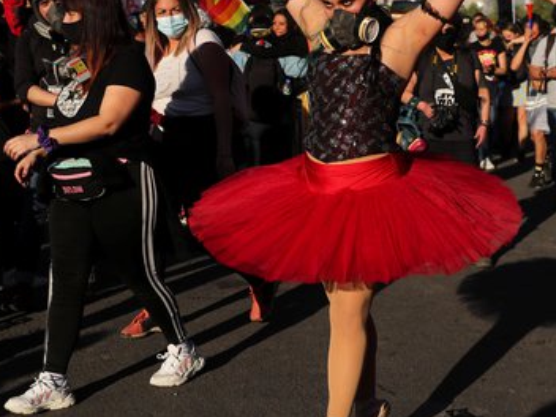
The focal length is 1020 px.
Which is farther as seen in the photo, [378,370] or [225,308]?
[225,308]

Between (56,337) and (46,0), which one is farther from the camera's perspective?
(46,0)

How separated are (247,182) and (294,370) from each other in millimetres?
1537

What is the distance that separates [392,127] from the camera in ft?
13.1

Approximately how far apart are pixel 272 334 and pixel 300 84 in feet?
9.47

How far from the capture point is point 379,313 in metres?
6.85

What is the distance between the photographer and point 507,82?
52.7ft

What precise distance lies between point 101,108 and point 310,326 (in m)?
2.38

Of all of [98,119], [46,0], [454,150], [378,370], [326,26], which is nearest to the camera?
[326,26]

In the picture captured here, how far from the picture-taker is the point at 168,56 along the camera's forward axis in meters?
6.36

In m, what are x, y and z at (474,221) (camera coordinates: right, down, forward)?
(0.78, 0.05, 4.04)

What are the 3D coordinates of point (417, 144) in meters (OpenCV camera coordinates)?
(0.83, -0.38, 6.05)

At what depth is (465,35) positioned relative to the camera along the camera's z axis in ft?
32.7

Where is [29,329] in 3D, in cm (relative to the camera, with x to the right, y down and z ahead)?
(-160, 78, 656)

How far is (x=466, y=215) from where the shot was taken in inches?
159

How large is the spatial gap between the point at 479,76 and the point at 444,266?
847cm

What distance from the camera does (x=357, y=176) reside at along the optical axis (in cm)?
392

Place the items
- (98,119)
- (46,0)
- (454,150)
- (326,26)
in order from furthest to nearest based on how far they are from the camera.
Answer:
1. (454,150)
2. (46,0)
3. (98,119)
4. (326,26)

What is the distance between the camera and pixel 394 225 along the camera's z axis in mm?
3832

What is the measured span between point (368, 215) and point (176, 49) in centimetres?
285

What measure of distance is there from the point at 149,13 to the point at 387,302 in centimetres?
259

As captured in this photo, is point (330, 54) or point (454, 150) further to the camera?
point (454, 150)

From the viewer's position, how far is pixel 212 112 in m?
6.46
